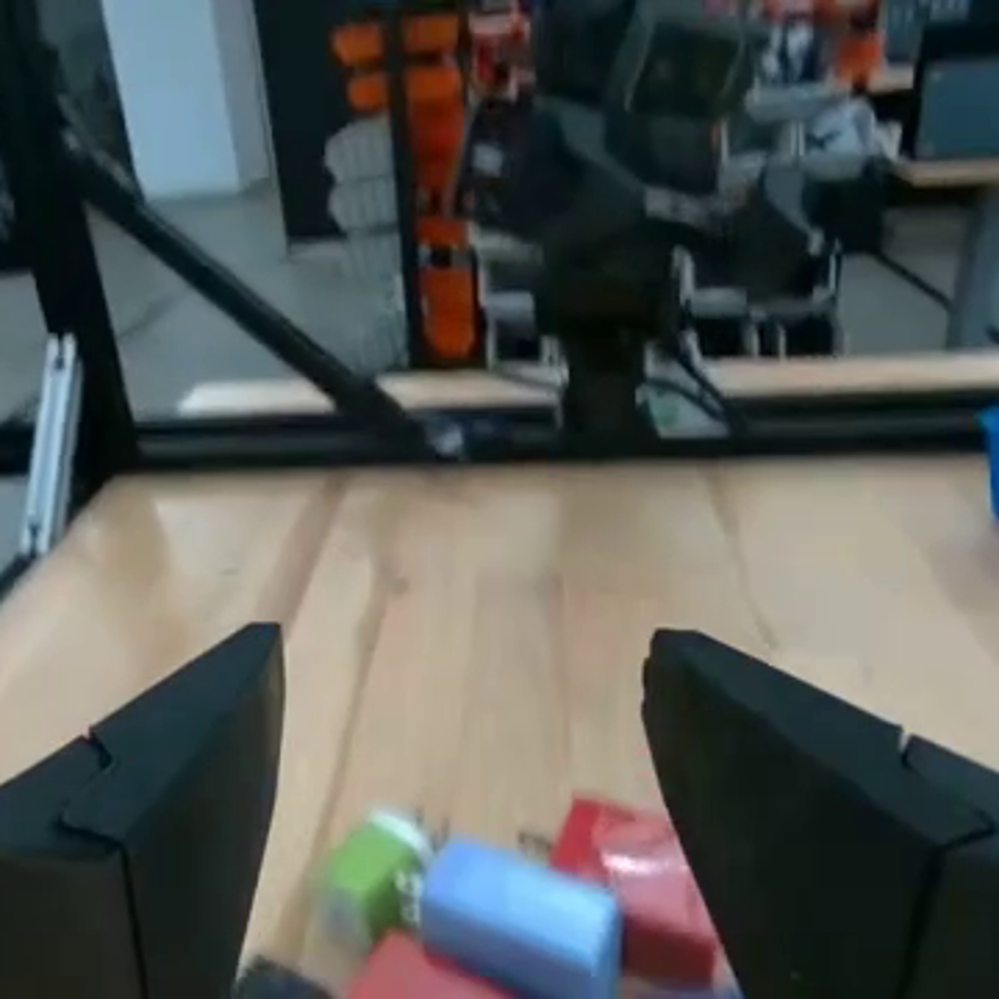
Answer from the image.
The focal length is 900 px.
Query: What's the planar correction from the current tool axis to the light blue charger @ x=514, y=917? Answer in a sentence.
Result: Correction is 0.030 metres right and 0.147 metres down.
Query: Sideways distance, fingertips to the red block @ x=620, y=847? Tell me briefly.
Result: Best guess: 0.071 metres right.
Query: In gripper-forward terms, how far away is the light blue charger @ x=514, y=917 from the tips? Answer in a sentence.
Result: That'd be 0.105 metres.
Query: How far forward is the red block @ x=620, y=847, measured from the fingertips along where the gripper points? Tell me briefly.
Result: 0.143 metres.
